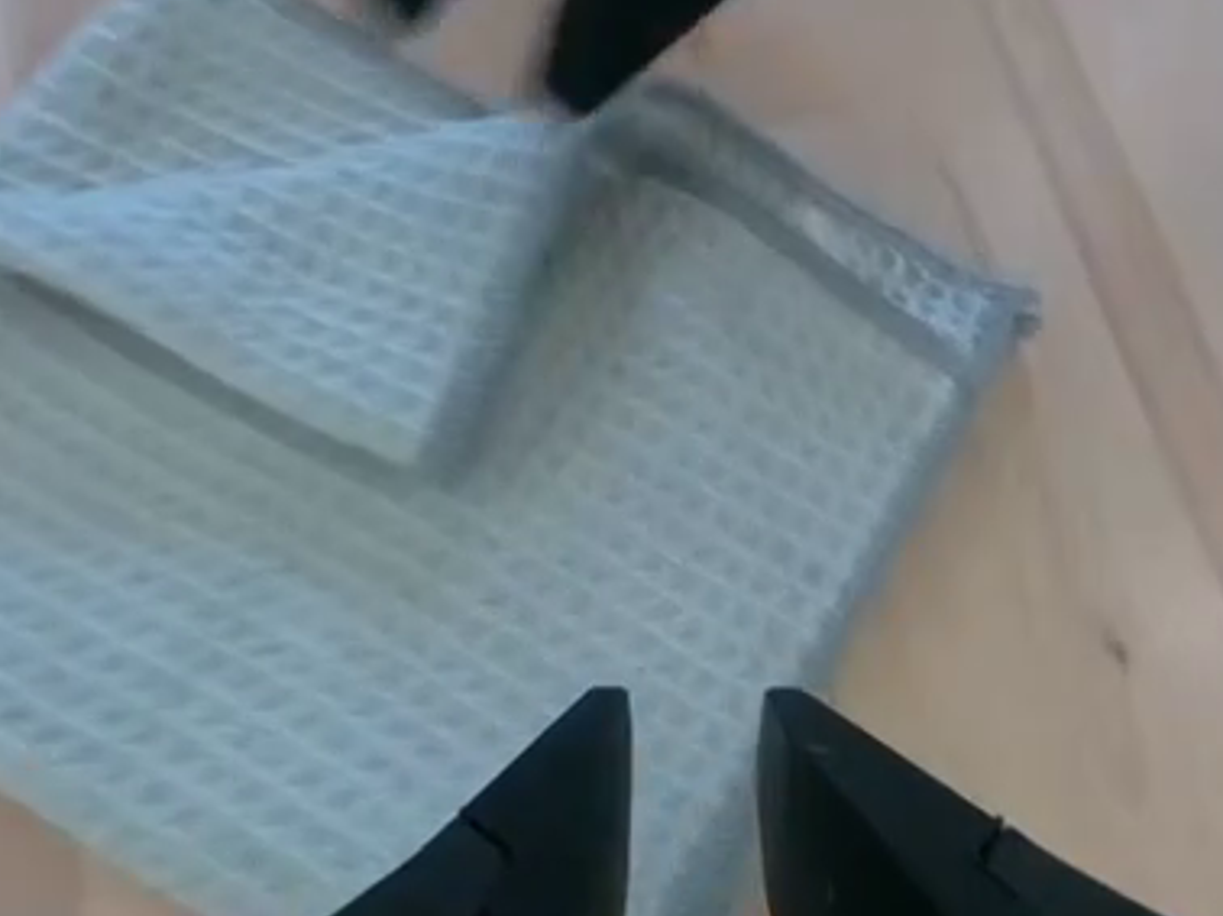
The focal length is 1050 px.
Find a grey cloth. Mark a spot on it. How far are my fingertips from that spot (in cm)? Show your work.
Where the fingertips would meet: pixel (702, 743), depth ≈ 11.0 cm
Grey cloth: pixel (347, 415), depth ≈ 20.6 cm
Ahead = object depth − fingertip depth = 20.6 − 11.0 = 9.6 cm
Right of the fingertips ≈ -6.1 cm
Down from the fingertips ≈ -4.7 cm
Distance = √(ahead² + right² + down²) = √(9.6² + (-6.1)² + (-4.7)²) = 12.3 cm
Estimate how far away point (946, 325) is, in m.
0.241
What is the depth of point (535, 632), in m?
0.204
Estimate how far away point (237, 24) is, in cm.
24.3
